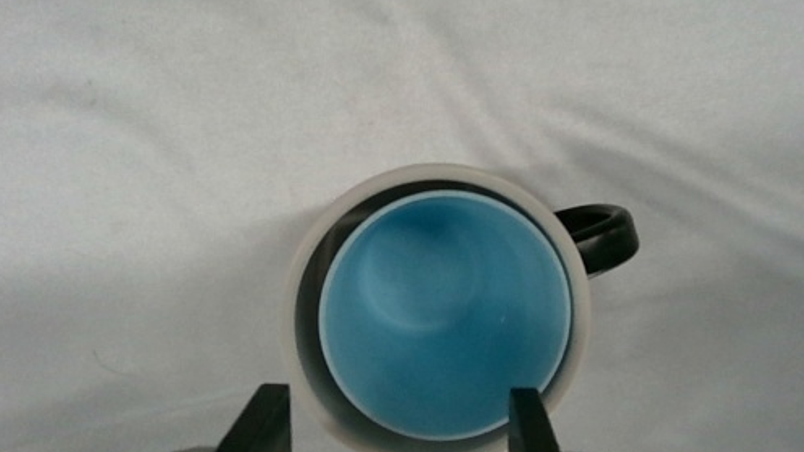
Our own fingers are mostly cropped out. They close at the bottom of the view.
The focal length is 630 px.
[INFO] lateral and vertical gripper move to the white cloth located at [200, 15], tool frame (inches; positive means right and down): (-3.5, -5.1)
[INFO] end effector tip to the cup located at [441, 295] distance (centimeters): 10.1
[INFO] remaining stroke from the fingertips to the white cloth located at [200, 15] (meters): 0.106
